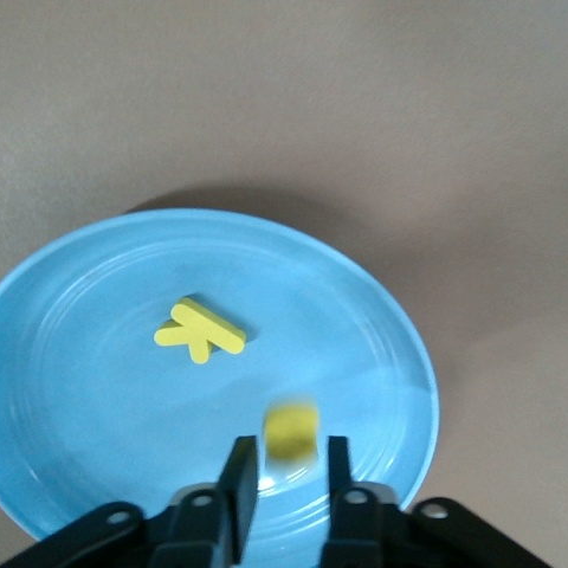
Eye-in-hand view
Of the blue plate and the blurred yellow letter, the one farther from the camera is the blue plate.
The estimated width of the blurred yellow letter is 1.8 cm.
